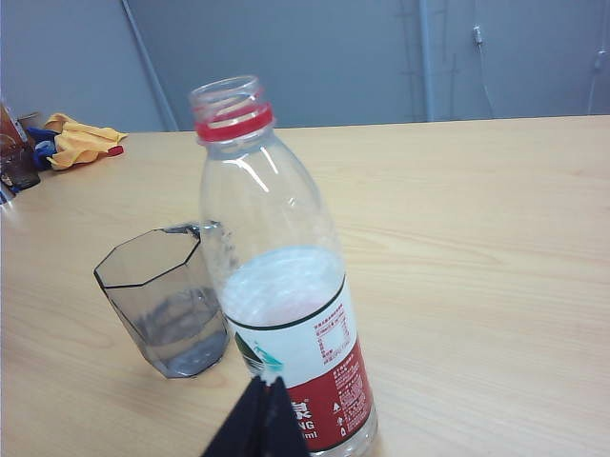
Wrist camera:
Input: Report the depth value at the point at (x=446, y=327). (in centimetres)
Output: Approx. 33.9 cm
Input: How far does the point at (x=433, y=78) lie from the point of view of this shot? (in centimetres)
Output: Approx. 183.7 cm
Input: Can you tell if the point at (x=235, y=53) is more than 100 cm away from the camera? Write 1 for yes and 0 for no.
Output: 1
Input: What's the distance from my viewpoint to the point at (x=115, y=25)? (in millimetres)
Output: Approx. 2225 mm
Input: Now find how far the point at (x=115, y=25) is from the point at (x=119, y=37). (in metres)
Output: Approx. 0.060 m
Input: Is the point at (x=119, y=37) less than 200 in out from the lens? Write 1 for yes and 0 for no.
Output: 1
